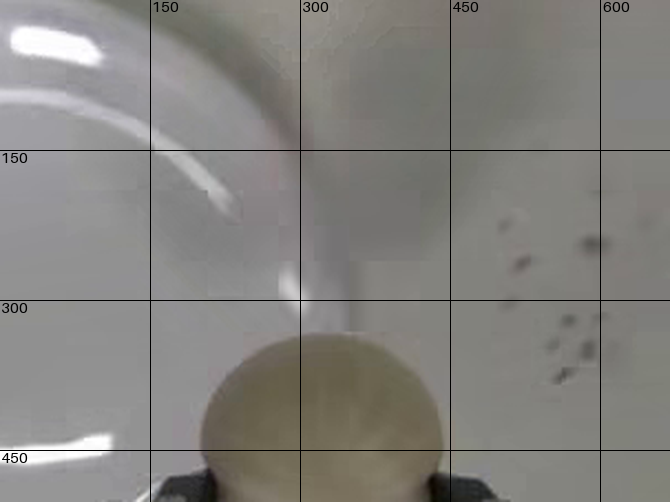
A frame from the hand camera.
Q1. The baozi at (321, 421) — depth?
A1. 21.2 cm

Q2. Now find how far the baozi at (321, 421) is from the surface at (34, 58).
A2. 22.7 cm

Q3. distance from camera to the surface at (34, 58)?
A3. 33.2 cm

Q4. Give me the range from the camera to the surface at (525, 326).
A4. 39.8 cm

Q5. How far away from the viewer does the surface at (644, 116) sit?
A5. 41.0 cm

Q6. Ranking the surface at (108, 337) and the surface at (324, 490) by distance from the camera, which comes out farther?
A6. the surface at (108, 337)

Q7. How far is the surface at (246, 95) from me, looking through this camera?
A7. 37.1 cm

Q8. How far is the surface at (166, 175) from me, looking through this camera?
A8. 35.3 cm

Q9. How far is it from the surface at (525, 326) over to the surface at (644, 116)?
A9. 13.1 cm

